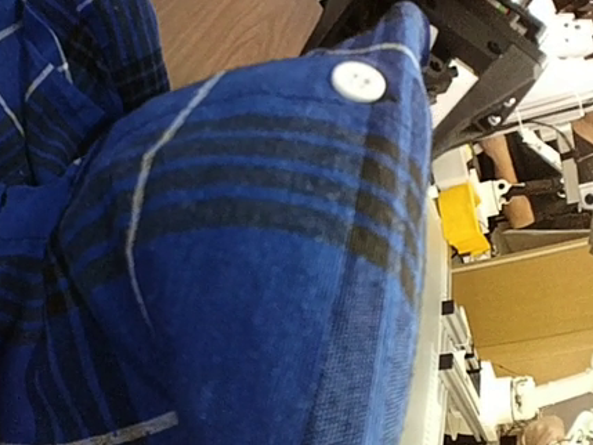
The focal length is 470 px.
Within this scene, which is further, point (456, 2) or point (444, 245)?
point (444, 245)

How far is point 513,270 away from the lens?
8.831ft

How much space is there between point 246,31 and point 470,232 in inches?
28.26

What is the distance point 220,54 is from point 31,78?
0.203 metres

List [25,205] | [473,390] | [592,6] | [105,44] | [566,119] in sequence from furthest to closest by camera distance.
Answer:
[473,390], [566,119], [592,6], [105,44], [25,205]

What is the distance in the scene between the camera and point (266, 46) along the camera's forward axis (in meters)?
0.451

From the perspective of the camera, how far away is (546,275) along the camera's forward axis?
2576 mm

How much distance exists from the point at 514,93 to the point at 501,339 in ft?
9.288

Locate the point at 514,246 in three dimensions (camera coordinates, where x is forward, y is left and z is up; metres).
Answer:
(2.802, -1.420, -0.164)

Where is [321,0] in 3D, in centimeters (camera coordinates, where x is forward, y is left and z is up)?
(68.0, -4.4, 35.0)

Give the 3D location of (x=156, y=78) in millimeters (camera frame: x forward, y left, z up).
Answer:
(250, 80, 83)

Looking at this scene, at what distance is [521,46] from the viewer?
19.5cm

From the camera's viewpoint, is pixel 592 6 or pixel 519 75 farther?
pixel 592 6

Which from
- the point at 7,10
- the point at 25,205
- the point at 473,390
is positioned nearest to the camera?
the point at 25,205

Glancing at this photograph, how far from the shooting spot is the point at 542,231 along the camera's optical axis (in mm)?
2721

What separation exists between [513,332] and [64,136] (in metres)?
2.905

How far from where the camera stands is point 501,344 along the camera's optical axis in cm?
264.2

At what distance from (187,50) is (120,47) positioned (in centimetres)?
11.5

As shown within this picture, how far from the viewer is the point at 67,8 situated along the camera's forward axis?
0.691 ft

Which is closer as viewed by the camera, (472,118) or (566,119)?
(472,118)

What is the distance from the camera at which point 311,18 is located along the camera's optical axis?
22.86 inches

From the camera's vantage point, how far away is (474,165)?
1136mm

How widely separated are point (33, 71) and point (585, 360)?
300.1 centimetres
